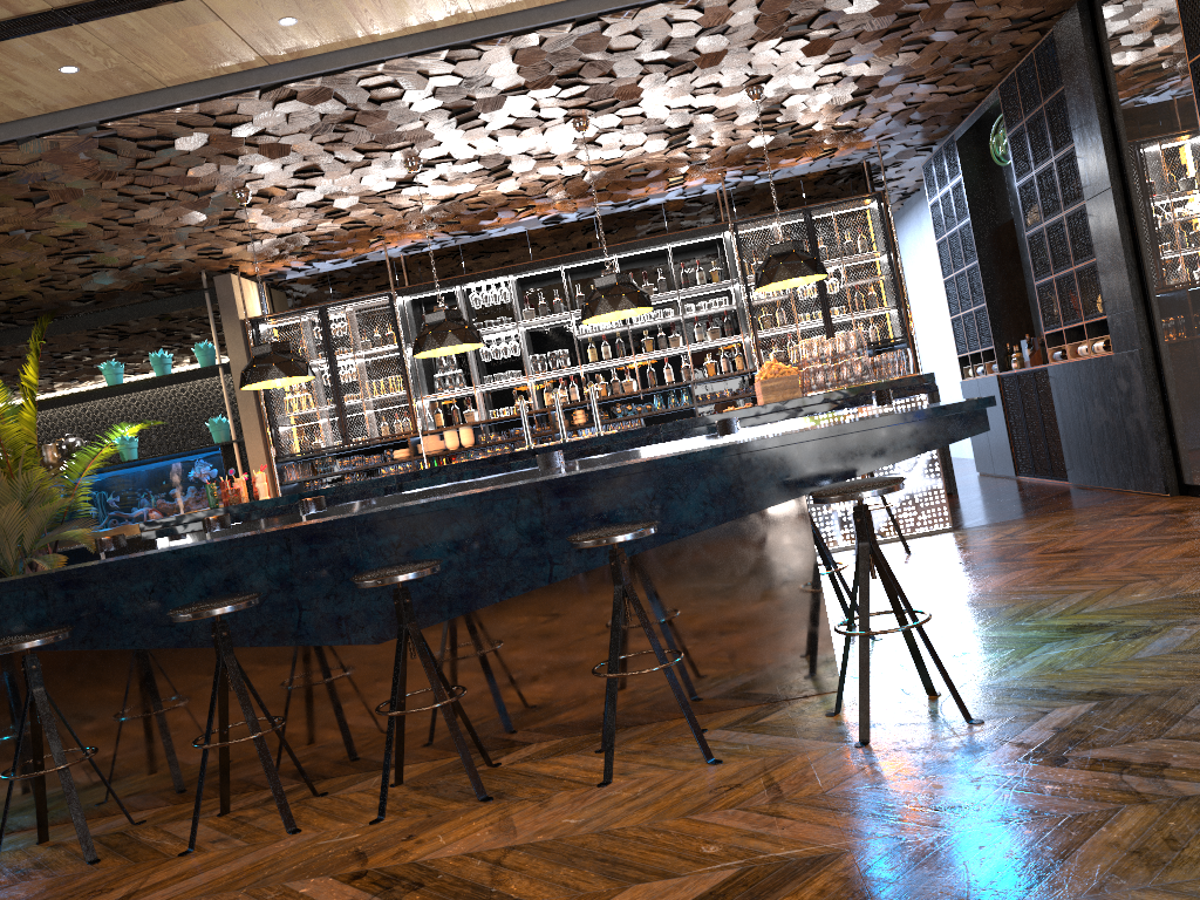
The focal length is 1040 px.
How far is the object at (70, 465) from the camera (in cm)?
1123.8
